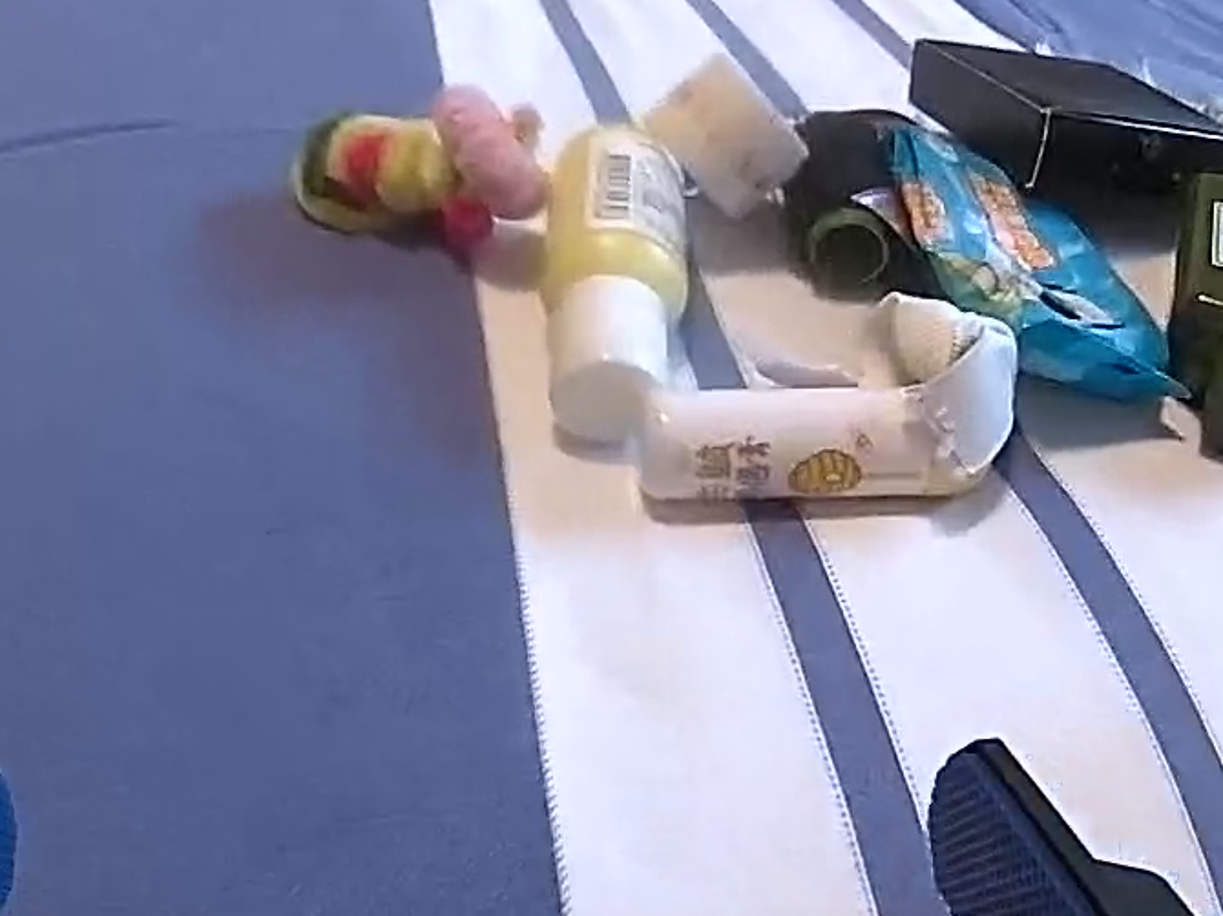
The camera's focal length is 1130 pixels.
**Question:** I need the length of the white cap at (605, 331). Give it in inches.
**Answer:** I'd guess 1.3 inches.

**Question:** Please work out how wide the white cap at (605, 331) is. Give it in inches.
**Answer:** It measures about 0.9 inches.

